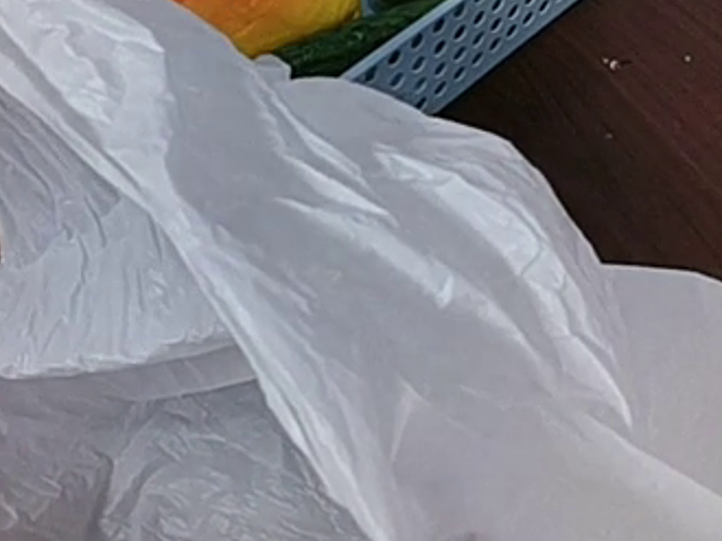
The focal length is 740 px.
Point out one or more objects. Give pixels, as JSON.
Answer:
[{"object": "plastic bag", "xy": [357, 283]}]

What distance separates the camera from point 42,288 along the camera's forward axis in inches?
9.51

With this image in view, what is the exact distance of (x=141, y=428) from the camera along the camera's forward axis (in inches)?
12.60

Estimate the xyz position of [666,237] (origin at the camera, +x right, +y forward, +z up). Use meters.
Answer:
(0.152, 0.348, 0.014)

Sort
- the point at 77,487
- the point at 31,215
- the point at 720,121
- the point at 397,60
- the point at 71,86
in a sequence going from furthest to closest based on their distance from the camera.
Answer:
the point at 720,121
the point at 397,60
the point at 77,487
the point at 31,215
the point at 71,86

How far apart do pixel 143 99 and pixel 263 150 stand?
0.026m

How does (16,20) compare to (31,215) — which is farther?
(31,215)

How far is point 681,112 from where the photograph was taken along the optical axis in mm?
383

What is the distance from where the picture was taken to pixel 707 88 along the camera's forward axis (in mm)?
390

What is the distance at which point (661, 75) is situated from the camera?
0.397 meters

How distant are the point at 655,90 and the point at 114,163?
0.350 meters

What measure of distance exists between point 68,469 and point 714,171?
1.145 ft

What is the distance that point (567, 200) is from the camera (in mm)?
366

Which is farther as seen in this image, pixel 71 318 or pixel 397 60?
pixel 397 60

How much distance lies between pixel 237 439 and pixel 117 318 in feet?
0.344

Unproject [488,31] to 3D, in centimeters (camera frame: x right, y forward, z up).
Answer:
(6.8, 38.0, 12.8)

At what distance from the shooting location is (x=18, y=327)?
0.804ft

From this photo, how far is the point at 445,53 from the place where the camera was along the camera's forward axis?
0.360 meters
